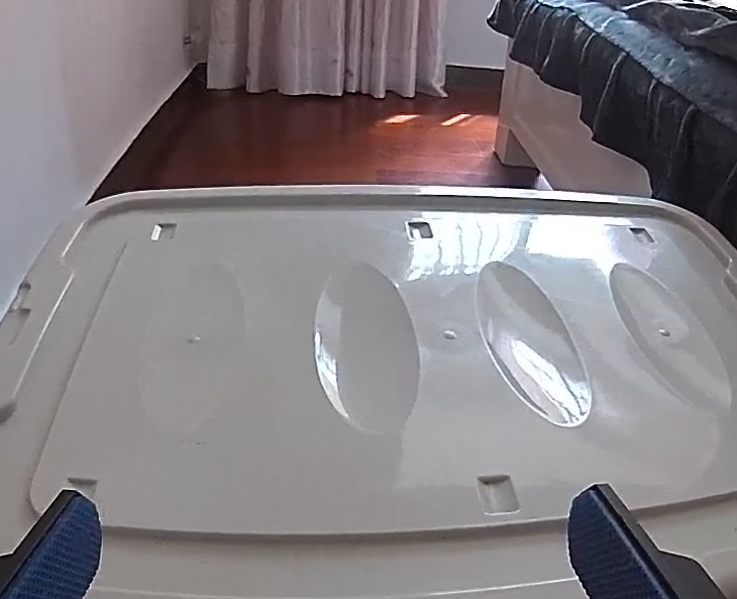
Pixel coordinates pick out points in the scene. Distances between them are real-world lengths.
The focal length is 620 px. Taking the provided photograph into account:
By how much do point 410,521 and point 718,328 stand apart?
317mm

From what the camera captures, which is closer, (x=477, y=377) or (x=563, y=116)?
(x=477, y=377)

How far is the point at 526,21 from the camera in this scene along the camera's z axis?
119.8 cm

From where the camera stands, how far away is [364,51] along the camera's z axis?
195.5 cm

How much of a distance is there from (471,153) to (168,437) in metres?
1.451

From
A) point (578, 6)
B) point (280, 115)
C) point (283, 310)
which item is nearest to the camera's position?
point (283, 310)

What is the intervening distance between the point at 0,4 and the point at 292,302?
28.27 inches

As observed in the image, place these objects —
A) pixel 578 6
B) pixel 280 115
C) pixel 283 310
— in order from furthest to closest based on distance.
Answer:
pixel 280 115, pixel 578 6, pixel 283 310

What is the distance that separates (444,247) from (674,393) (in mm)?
228

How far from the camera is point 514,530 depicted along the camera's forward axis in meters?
0.294

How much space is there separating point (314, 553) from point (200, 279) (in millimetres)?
255

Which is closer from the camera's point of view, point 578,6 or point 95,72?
point 578,6

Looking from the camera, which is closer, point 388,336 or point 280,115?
point 388,336

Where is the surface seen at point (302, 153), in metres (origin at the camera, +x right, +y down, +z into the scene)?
(-0.174, -0.393, 1.628)

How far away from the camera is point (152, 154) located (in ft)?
5.088

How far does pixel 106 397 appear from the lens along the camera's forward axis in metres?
0.354

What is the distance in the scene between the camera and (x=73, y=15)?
3.292 ft

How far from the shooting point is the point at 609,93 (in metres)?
0.841

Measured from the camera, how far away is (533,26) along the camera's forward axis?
3.787 feet

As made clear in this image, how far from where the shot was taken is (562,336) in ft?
1.422

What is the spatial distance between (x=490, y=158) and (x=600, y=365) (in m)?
1.291

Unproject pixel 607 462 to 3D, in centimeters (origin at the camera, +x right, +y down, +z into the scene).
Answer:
(14.0, 9.3, 33.5)

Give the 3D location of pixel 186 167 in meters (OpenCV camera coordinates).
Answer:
(-0.474, -0.351, 1.556)
